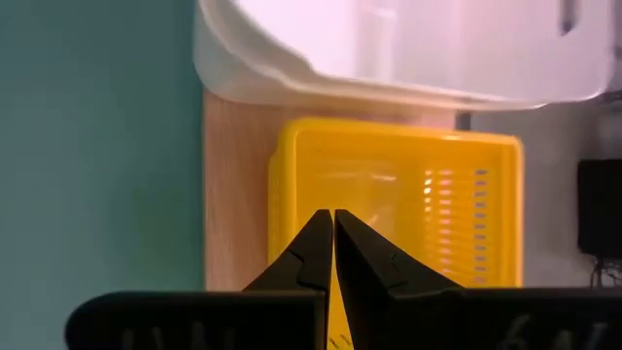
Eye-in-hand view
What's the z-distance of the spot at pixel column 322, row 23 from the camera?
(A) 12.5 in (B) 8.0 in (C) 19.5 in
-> B
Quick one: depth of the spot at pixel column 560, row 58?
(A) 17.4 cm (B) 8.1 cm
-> A
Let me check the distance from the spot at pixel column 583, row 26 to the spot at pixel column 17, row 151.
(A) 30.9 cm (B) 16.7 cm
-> A
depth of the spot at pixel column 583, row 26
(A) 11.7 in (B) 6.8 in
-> B
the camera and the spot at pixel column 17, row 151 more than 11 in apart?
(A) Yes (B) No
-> B
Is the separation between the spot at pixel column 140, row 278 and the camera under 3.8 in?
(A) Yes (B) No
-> B
